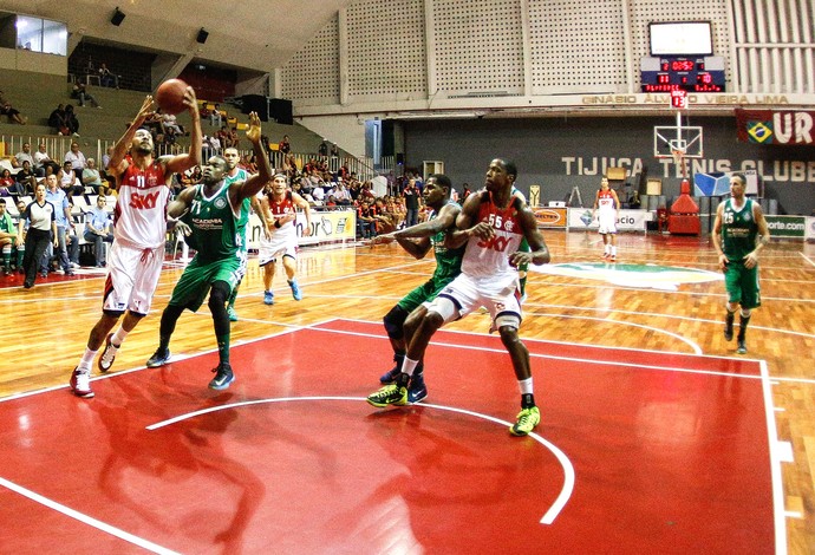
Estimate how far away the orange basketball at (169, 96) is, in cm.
526.2
